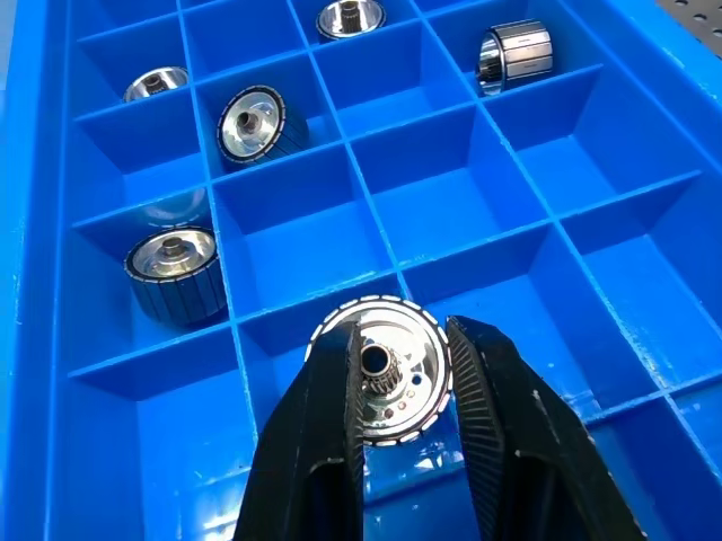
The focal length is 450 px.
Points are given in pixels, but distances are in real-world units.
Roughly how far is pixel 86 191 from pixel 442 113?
13.9 cm

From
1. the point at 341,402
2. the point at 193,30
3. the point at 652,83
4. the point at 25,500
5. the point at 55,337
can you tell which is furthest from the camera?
the point at 193,30

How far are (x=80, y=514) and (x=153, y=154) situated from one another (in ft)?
0.489

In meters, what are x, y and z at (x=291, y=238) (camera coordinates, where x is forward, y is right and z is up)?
(0.183, -0.029, 0.015)

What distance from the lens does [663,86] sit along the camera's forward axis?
0.143 m

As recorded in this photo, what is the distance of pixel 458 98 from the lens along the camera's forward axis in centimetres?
17.8

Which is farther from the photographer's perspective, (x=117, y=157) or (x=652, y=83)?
(x=117, y=157)

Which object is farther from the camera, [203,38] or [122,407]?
[203,38]

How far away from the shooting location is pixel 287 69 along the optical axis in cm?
19.1

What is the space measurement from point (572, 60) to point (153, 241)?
17.8 cm

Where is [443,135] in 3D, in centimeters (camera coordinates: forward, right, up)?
(17.2, 3.2, 5.4)

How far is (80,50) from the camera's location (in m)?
0.203

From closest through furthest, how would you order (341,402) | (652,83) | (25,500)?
(341,402)
(25,500)
(652,83)

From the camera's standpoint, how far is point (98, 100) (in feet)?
0.667

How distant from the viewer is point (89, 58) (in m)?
0.208

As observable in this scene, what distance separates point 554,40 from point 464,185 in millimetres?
73

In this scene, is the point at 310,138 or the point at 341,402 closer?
the point at 341,402

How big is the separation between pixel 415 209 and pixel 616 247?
0.253 feet

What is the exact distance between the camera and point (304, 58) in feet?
0.619

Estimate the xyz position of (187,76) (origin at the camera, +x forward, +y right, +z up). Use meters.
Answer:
(0.204, -0.080, 0.093)

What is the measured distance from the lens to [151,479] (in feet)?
0.467

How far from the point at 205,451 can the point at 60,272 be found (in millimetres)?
73

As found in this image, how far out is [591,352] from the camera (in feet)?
0.443
